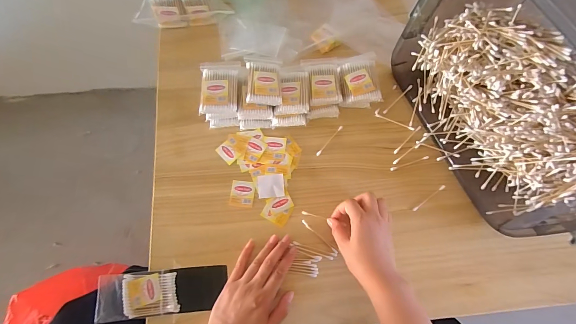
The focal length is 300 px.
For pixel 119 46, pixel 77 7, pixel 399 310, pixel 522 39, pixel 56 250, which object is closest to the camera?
pixel 399 310

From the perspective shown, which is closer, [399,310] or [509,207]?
[399,310]

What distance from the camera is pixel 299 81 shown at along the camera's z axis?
51.1 centimetres

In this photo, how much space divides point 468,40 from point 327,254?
404 millimetres

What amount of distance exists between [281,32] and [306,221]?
36.0cm

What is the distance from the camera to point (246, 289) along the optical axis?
1.401ft

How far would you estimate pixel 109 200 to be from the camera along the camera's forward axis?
3.423 feet

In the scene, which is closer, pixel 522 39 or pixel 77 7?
pixel 522 39

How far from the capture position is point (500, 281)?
479mm

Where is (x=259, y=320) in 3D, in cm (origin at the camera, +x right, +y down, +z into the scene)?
(-3.8, 21.7, 41.1)

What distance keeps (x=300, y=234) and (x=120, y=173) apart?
34.08 inches

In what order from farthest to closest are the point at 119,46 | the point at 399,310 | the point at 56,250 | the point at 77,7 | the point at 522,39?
the point at 119,46 → the point at 77,7 → the point at 56,250 → the point at 522,39 → the point at 399,310

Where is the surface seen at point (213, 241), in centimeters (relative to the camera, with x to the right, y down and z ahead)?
(-11.9, 12.6, 48.0)

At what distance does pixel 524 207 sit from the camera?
457 mm

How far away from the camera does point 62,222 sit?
3.253ft

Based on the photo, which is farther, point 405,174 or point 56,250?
point 56,250

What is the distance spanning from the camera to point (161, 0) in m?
0.544

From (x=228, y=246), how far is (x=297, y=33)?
409 mm

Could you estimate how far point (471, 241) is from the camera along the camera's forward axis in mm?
487

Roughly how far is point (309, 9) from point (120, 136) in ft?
2.810

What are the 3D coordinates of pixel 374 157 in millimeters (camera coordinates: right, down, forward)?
(150, -9, 521)

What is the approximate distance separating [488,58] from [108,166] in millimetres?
1148

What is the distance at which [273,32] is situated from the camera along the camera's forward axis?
57.9 centimetres
